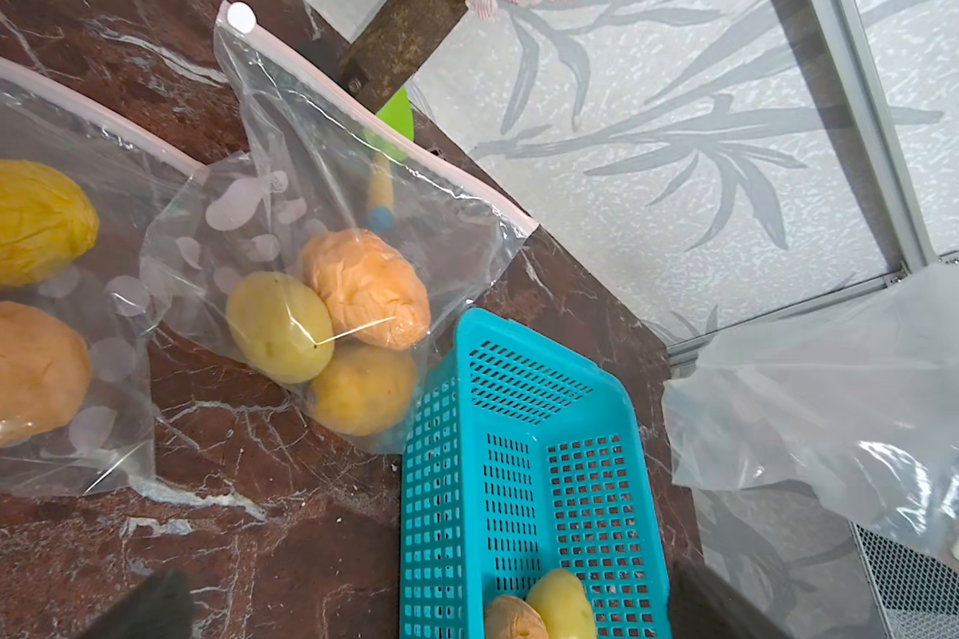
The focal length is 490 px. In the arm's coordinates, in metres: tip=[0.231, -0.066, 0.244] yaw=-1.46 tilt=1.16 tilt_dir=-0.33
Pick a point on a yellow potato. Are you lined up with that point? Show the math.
Yellow potato: pixel (276, 311)
Where the gripper would land if lowered vertically: (102, 600)
Offset right in the image ≈ 0.031 m
Offset up in the image ≈ 0.137 m
Image right, in the arm's axes = (cos(yaw), sin(yaw)) = (cos(-1.46), sin(-1.46)) = (0.111, -0.994)
Image up, in the arm's axes = (-sin(yaw), cos(yaw)) = (0.994, 0.111)
Move = offset right × image right + offset up × image up = 0.031 × (0.111, -0.994) + 0.137 × (0.994, 0.111) = (0.140, -0.016) m
Goal = tip + move = (0.231, -0.066) + (0.140, -0.016) = (0.371, -0.082) m
Length of the move = √(0.140² + (-0.016)²) = 0.141 m
Lined up (within 0.02 m)? 0.141 ≥ 0.02, so no
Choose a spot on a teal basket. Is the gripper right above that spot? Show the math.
Teal basket: pixel (526, 476)
Where the gripper would land if lowered vertically: (102, 600)
Offset right in the image ≈ 0.359 m
Offset up in the image ≈ 0.108 m
Image right, in the arm's axes = (cos(yaw), sin(yaw)) = (cos(-1.46), sin(-1.46)) = (0.111, -0.994)
Image up, in the arm's axes = (-sin(yaw), cos(yaw)) = (0.994, 0.111)
Move = offset right × image right + offset up × image up = 0.359 × (0.111, -0.994) + 0.108 × (0.994, 0.111) = (0.147, -0.345) m
Goal = tip + move = (0.231, -0.066) + (0.147, -0.345) = (0.378, -0.411) m
Length of the move = √(0.147² + (-0.345)²) = 0.375 m
Lined up (within 0.02 m)? 0.375 ≥ 0.02, so no
